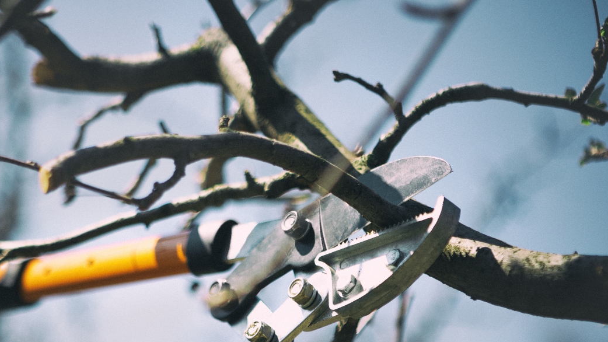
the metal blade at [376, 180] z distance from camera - 45.7cm
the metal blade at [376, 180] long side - 15.3cm
